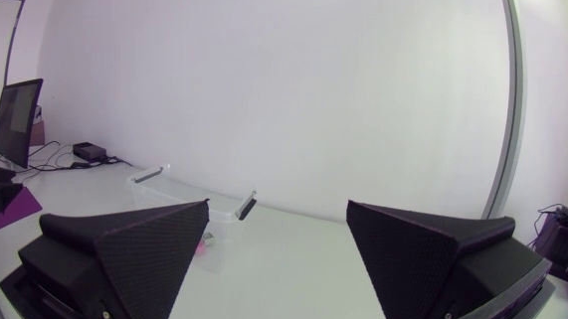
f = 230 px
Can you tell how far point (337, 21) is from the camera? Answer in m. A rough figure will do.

0.65 metres

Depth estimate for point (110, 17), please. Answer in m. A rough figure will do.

0.82 metres

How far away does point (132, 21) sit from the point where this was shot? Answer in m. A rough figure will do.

0.80 metres

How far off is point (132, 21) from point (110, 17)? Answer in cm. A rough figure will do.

26 centimetres

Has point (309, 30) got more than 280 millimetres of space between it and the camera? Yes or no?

Yes

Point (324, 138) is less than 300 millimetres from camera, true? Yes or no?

No

